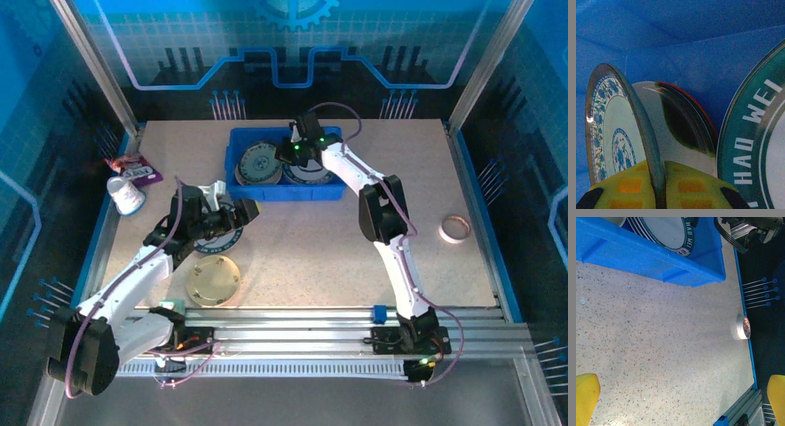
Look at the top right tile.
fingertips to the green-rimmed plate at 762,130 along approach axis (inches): 0.9
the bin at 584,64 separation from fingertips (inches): 6.1
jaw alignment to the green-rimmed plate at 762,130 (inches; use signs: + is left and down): -2.6, -0.4
